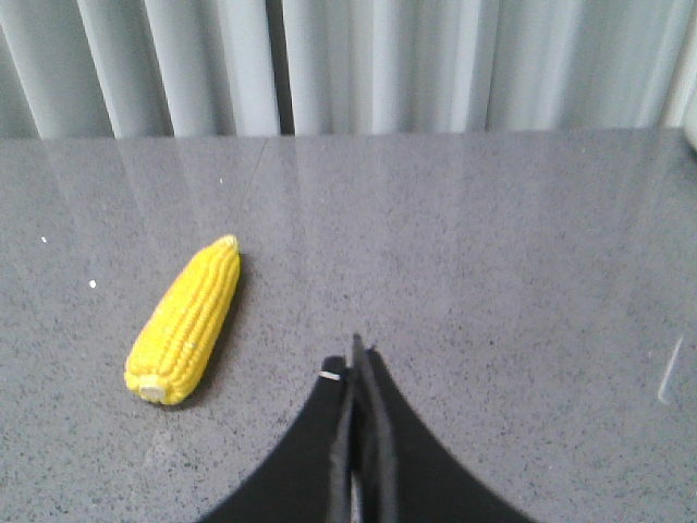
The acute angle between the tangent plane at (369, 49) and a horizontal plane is 88 degrees.
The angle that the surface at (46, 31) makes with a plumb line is 2 degrees.
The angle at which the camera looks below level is 36 degrees.
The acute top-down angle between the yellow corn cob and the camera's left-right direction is 80 degrees.
